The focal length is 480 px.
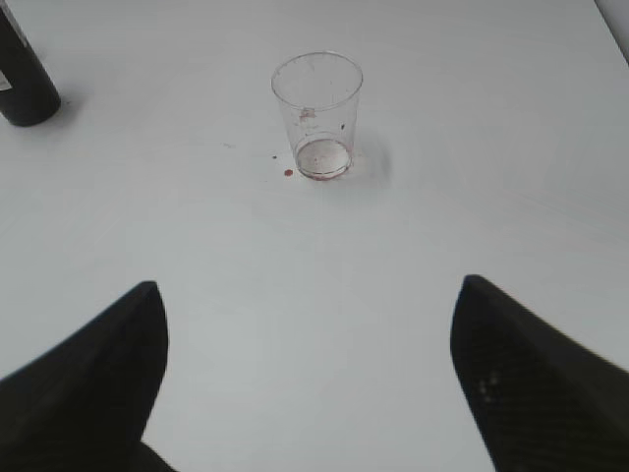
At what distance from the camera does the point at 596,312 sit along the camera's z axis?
346 mm

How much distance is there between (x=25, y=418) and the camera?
0.07m

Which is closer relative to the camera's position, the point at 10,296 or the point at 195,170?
the point at 10,296

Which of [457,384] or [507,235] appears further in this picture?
[507,235]

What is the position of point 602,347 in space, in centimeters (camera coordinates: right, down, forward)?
(19.5, 8.8, 33.1)

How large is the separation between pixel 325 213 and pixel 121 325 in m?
0.32

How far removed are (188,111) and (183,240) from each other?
0.16 meters

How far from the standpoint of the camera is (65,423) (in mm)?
72

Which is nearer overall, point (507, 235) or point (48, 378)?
point (48, 378)

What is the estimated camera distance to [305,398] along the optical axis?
323 mm

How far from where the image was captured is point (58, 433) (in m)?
0.07

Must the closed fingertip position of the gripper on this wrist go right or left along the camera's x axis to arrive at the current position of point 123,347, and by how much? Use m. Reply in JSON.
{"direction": "left", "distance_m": 0.036}

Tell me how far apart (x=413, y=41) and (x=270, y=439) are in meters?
0.44

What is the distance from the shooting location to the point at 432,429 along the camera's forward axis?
1.006 feet

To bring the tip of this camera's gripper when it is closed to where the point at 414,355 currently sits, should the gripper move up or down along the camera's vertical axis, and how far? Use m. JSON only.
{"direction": "down", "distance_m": 0.070}

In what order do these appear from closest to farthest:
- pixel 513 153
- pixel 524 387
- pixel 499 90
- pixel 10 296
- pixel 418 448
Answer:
1. pixel 524 387
2. pixel 418 448
3. pixel 10 296
4. pixel 513 153
5. pixel 499 90

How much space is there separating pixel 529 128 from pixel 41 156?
0.47m

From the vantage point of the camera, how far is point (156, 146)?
47.7 centimetres

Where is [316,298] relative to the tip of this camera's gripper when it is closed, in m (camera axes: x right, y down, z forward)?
(0.001, 0.036, 0.245)

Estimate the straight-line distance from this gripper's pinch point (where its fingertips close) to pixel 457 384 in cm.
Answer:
23.7

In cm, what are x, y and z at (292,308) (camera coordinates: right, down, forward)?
(-1.8, 6.8, 36.2)

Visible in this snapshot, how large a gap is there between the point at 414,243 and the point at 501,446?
29.5 centimetres

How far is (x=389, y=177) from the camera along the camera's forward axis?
1.421 ft

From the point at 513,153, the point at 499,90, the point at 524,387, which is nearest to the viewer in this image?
the point at 524,387

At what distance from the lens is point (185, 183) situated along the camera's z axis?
44.4cm

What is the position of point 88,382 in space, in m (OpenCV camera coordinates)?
(-0.038, 0.027, 0.080)

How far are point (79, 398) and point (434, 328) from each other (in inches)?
11.80
